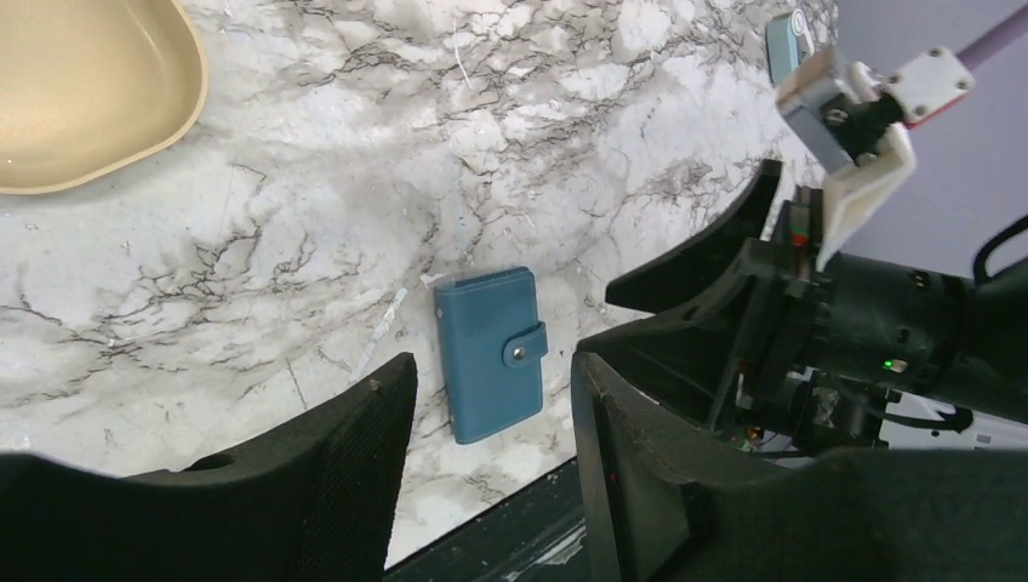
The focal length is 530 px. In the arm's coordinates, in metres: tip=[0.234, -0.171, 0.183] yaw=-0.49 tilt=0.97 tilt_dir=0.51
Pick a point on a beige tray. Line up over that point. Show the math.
Beige tray: at (74, 98)
Where the gripper would land: (301, 303)
Error right in the picture ≈ -0.088 m
Error up in the picture ≈ 0.091 m
Picture right, in the arm's axes = (cos(yaw), sin(yaw)) = (cos(-0.49), sin(-0.49)) = (0.882, -0.471)
Picture up, in the arm's axes = (-sin(yaw), cos(yaw)) = (0.471, 0.882)
Move = error right × picture right + error up × picture up = -0.088 × (0.882, -0.471) + 0.091 × (0.471, 0.882) = (-0.035, 0.122) m
New position = tip + move = (0.234, -0.171) + (-0.035, 0.122) = (0.199, -0.049) m
Length of the move = √((-0.035)² + 0.122²) = 0.127 m
Lined up before moving (within 0.02 m)? 0.127 ≥ 0.02, so no
